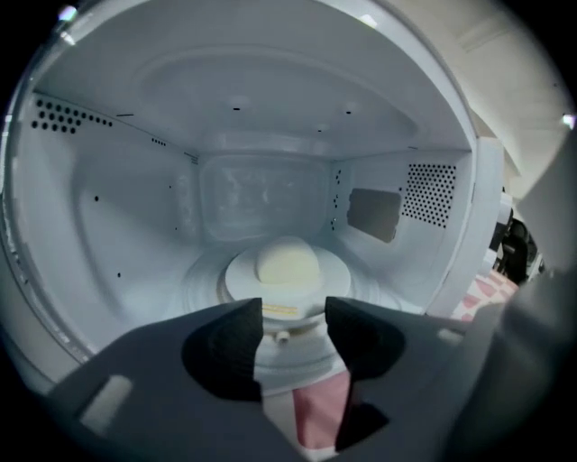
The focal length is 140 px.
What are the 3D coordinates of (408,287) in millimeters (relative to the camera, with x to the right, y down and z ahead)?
(146, 70, 129)

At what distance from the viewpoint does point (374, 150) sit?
0.562 feet

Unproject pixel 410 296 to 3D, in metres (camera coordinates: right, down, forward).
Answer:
(0.142, 0.078, 0.120)

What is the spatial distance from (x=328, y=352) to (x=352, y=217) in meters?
0.220

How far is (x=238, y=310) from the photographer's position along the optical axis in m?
0.069

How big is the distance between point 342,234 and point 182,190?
31.5 cm

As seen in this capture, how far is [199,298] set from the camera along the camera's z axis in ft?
0.406

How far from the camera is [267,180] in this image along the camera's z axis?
270 mm

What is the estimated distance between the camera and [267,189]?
277 millimetres

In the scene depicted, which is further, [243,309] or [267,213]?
[267,213]

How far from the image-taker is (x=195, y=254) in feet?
0.671

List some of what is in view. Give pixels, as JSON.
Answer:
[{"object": "pale round bun", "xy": [287, 261]}]

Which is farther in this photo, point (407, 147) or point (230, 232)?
point (230, 232)

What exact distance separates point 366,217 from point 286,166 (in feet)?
0.615

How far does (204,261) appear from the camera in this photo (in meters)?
0.199

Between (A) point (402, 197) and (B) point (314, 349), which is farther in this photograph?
(A) point (402, 197)

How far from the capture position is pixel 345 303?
74 mm

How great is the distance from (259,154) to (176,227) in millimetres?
200
